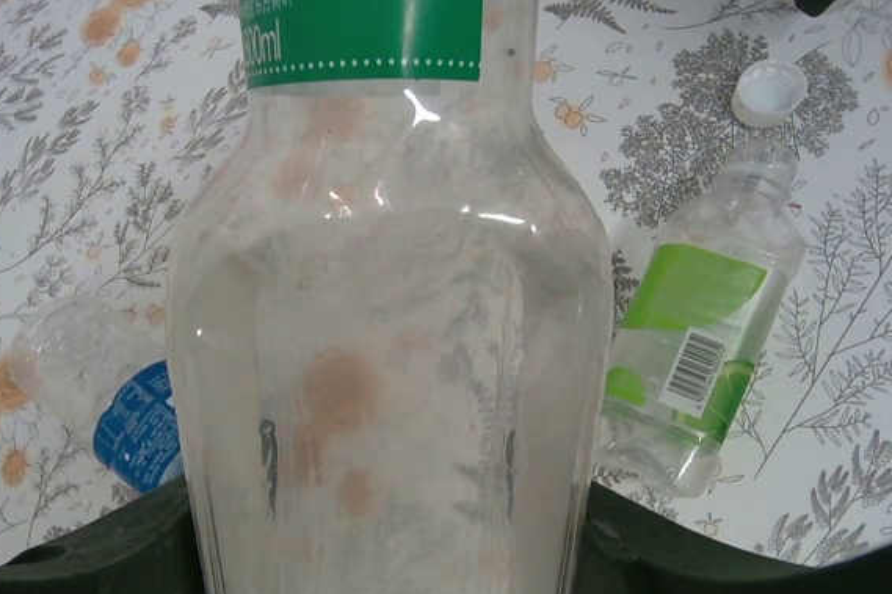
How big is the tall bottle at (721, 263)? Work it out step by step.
Real size ≈ 16.2 cm
Edge pixels: (638, 475), (770, 143)
Apparent size = √((770 − 638)² + (475 − 143)²) = 357 px
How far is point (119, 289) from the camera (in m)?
0.386
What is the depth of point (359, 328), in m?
0.072
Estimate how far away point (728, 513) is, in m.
0.281
